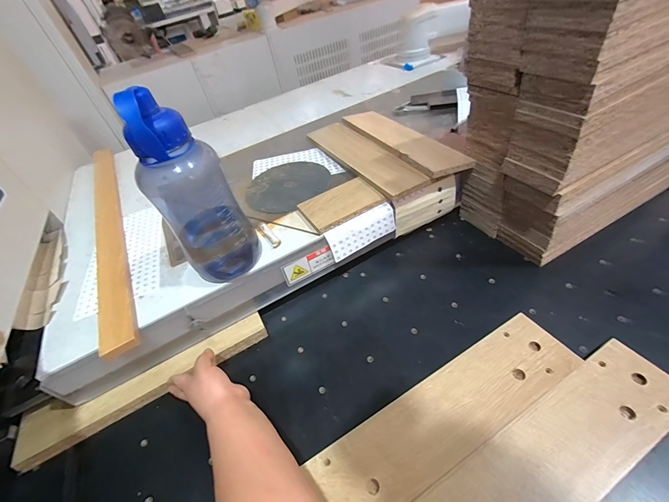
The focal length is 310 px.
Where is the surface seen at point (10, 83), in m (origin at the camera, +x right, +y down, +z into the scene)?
(-0.831, -0.429, 0.805)

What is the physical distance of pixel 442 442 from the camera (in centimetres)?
36.1

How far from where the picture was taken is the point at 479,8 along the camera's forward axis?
0.417 metres

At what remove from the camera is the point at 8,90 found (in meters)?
0.773

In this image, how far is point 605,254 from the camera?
21.00 inches

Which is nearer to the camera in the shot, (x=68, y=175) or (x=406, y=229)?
(x=406, y=229)

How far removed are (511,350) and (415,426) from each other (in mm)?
168

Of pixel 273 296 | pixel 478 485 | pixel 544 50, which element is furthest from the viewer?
pixel 273 296

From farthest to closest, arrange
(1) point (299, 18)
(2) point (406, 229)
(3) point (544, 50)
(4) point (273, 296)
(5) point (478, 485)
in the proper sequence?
(1) point (299, 18) → (2) point (406, 229) → (4) point (273, 296) → (3) point (544, 50) → (5) point (478, 485)

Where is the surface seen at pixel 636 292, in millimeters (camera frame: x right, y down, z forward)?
(461, 63, 480)

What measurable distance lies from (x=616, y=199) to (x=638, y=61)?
0.258 metres

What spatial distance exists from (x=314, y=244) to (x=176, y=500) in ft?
1.259

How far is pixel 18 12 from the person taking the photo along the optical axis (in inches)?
48.93

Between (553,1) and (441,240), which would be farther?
(441,240)

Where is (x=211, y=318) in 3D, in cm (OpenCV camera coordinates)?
(-19.5, 10.7, 49.8)

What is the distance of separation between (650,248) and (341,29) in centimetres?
243.9

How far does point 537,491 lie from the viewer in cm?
31.7

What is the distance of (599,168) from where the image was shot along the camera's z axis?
453mm

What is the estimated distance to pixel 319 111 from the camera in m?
0.893

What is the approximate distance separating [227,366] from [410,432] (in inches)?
11.65

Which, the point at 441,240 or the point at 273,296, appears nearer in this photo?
the point at 273,296

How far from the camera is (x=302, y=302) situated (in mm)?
572

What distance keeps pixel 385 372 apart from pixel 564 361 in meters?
0.230
